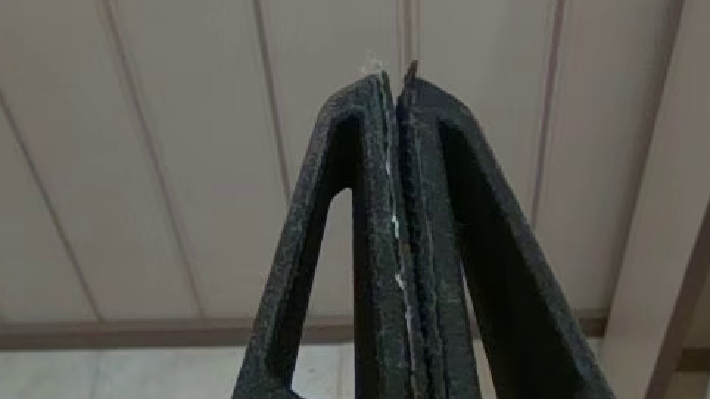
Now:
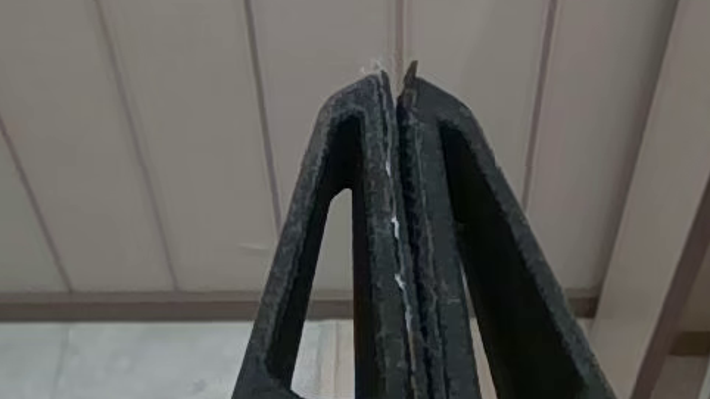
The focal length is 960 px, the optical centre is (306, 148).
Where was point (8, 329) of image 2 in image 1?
[41, 357]
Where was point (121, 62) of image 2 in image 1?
[145, 112]
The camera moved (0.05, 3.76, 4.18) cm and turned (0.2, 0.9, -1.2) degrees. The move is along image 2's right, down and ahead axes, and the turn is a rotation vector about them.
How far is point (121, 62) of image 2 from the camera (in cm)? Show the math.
In image 1: (145, 112)
Lens distortion: small
Corrected for the turn = (145, 112) rotated by (-0.2, -0.9, 1.2) degrees = (130, 112)
Parallax in y = 112 − 62 = 50 px
Pixels from centre = 112 − 148 = -36 px
Depth = (focal length × move down − pixels from centre × move ahead) / parallax = (960 × 3.76 − (-36) × 4.18) / 50 = (3609.6 − (-150.48)) / 50 = 3760.08 / 50 = 75.2 cm
